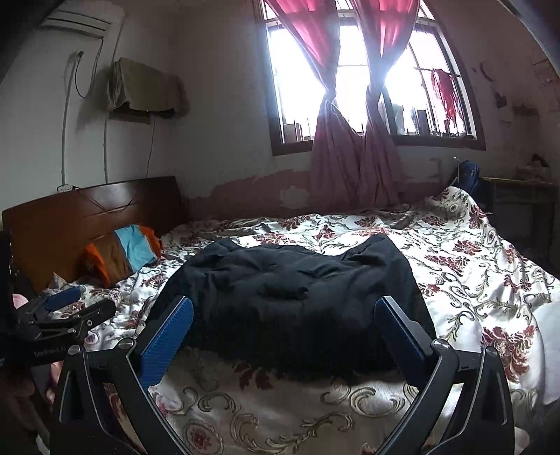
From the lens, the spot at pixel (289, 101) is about 137.0 cm away.
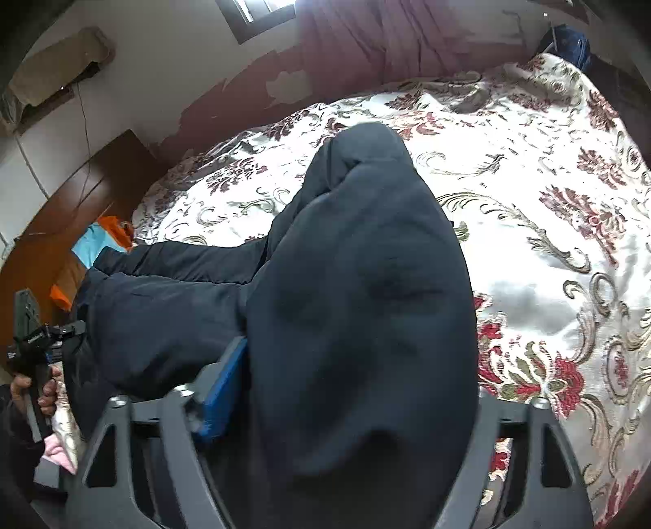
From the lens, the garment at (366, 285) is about 8.1 cm away.
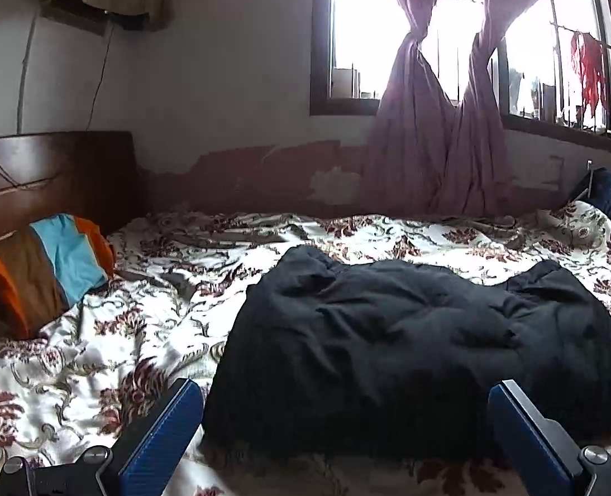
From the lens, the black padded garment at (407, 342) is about 32.9 cm away.
